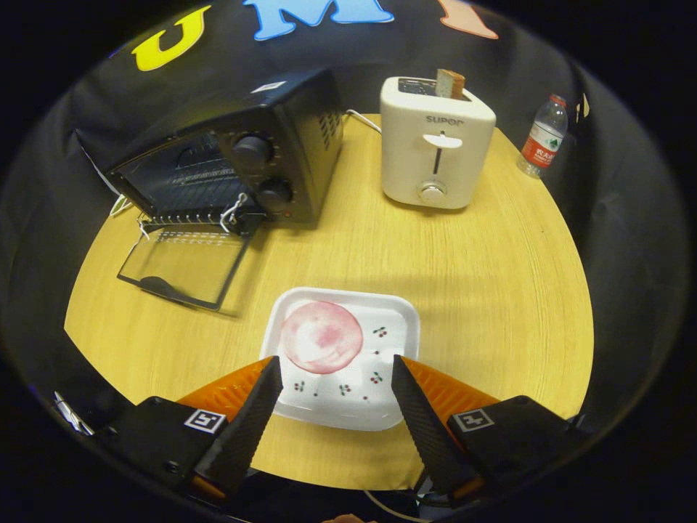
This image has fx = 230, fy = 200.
Behind the round wooden table at x=488, y=290, at a greater camera distance, sits pixel x=211, y=209, by 4.4 cm.
In camera coordinates, the white square plate at x=372, y=345 has a depth of 20.8 cm.
The scene depth at pixel x=404, y=372 is 12.4 cm.
The distance from the camera to the white pop-up toaster at x=438, y=149 comes out to 20.5 cm.
Seen from the camera, pixel x=215, y=329 lies at a depth of 22.8 cm.
The distance from the white square plate at x=372, y=345 to the round wooden table at x=488, y=290 is 14.7 cm.
Seen from the camera, of pixel x=352, y=184 and pixel x=155, y=342 the further one is pixel x=352, y=184.
